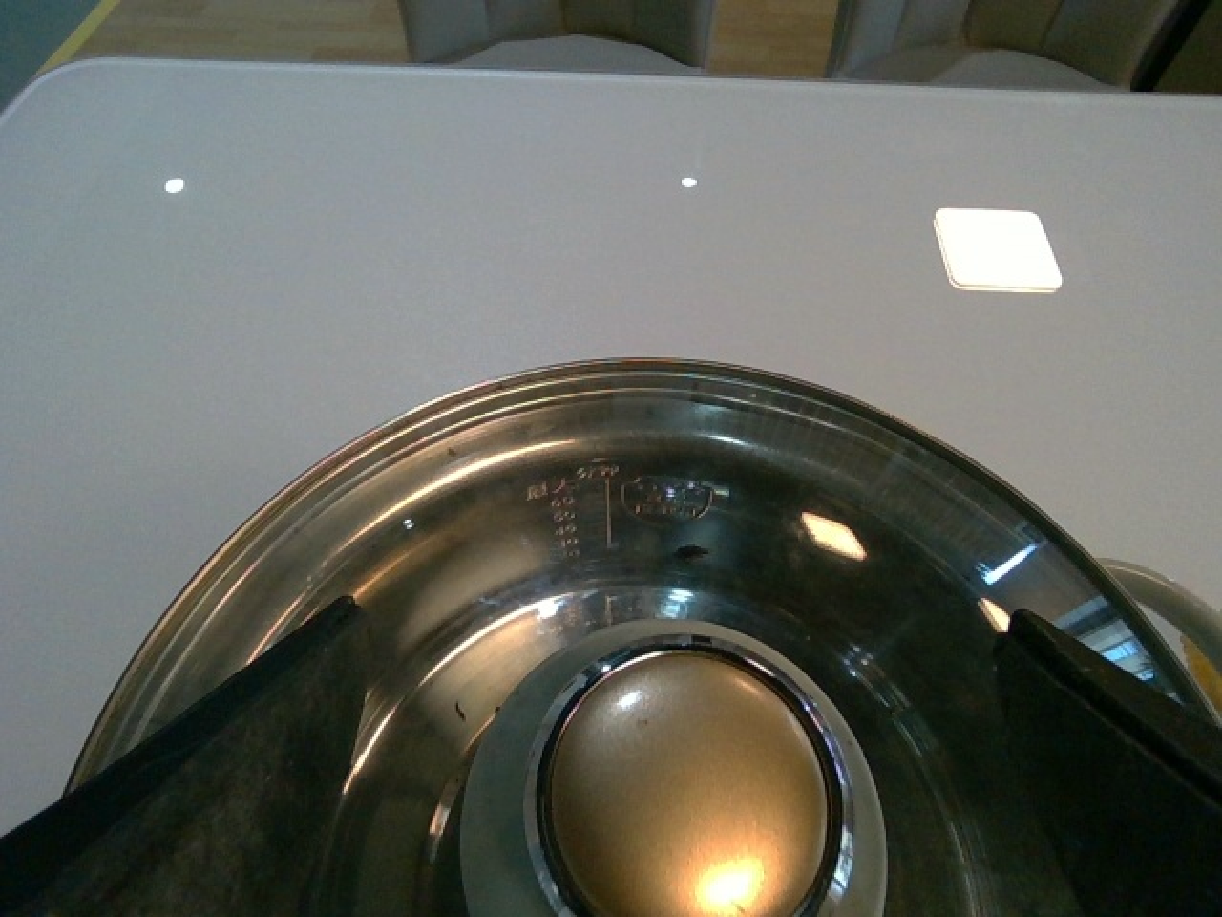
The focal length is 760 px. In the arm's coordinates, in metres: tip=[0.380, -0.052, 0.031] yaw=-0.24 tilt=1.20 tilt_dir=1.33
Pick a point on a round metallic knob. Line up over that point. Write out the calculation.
Round metallic knob: at (688, 795)
Spot straight below the gripper: (666, 668)
Offset right in the picture ~ 0.002 m
Offset up in the picture ~ -0.018 m
Picture right, in the arm's axes = (cos(yaw), sin(yaw)) = (cos(-0.24), sin(-0.24)) = (0.971, -0.238)
Picture up, in the arm's axes = (-sin(yaw), cos(yaw)) = (0.238, 0.971)
Move = offset right * picture right + offset up * picture up = 0.002 * (0.971, -0.238) + (-0.018) * (0.238, 0.971) = (-0.002, -0.018) m
Goal = tip + move = (0.380, -0.052) + (-0.002, -0.018) = (0.378, -0.070) m
Distance to move = sqrt((-0.002)**2 + (-0.018)**2) = 0.018 m
Lined up already (within 0.02 m)? 0.018 < 0.02, so yes
